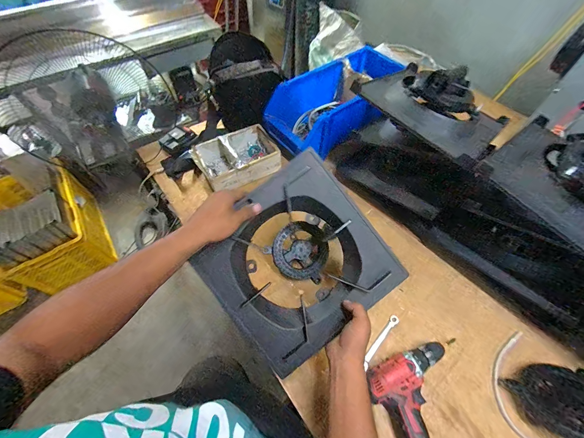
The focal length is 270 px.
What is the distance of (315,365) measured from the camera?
547 mm

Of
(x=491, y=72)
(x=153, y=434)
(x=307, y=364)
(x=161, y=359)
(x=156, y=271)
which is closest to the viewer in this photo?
(x=153, y=434)

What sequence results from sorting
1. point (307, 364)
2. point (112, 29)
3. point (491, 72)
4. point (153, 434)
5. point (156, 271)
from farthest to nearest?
point (112, 29)
point (491, 72)
point (307, 364)
point (156, 271)
point (153, 434)

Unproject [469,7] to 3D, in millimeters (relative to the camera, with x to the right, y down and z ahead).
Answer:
(681, -814, 1036)

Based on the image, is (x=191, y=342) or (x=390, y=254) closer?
(x=390, y=254)

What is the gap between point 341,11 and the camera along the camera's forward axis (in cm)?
147.3

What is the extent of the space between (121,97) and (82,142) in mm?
410

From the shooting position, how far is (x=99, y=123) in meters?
1.94

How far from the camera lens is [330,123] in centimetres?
76.0

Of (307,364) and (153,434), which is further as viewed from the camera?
(307,364)

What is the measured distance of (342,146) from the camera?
0.79m

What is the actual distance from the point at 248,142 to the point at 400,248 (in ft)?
1.84

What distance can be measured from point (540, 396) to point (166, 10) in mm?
2464

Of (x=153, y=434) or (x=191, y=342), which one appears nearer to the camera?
(x=153, y=434)

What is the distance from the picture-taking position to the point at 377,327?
0.60 m

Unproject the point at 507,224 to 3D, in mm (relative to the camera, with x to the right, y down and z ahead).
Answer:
(489, 12, 611)

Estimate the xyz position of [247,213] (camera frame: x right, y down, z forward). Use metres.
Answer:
(-0.076, -0.010, 0.455)

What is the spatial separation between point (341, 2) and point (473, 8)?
73.5 cm

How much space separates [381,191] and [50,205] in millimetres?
1427

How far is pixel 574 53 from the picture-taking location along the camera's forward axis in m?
0.72

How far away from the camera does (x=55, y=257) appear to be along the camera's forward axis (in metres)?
1.30

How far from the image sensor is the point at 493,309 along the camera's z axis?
2.032ft

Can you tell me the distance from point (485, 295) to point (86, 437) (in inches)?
29.53
